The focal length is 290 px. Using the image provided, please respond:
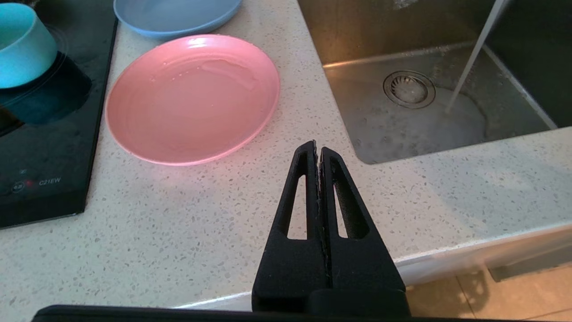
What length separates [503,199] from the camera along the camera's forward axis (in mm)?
281

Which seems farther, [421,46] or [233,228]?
[421,46]

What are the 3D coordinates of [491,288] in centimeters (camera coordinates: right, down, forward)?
(69.6, 42.0, 98.4)

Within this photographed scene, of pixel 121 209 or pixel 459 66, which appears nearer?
pixel 121 209

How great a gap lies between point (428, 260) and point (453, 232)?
1.38 inches

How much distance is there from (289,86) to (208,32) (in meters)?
0.17

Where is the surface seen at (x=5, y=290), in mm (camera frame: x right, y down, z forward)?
(-251, 110, 255)

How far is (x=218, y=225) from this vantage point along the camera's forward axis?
28.0 cm

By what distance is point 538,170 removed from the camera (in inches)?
11.55

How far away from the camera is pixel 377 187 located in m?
0.29

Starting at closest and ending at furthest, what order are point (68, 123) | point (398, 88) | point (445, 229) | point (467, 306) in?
1. point (445, 229)
2. point (68, 123)
3. point (398, 88)
4. point (467, 306)

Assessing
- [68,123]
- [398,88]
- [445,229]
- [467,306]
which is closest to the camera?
[445,229]

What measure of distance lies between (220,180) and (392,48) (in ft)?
1.98

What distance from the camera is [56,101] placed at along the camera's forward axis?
37.3 cm

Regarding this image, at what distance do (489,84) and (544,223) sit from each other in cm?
51.1

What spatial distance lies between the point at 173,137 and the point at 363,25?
1.666 ft

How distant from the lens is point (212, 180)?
0.30 metres

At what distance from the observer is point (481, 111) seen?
24.62 inches

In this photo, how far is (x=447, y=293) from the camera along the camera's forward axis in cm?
98.9

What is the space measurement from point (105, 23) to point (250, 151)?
34.7 centimetres

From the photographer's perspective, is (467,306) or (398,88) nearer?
(398,88)

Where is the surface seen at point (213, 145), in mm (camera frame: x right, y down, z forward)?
(-84, -23, 326)

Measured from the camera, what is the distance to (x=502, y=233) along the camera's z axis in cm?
26.6
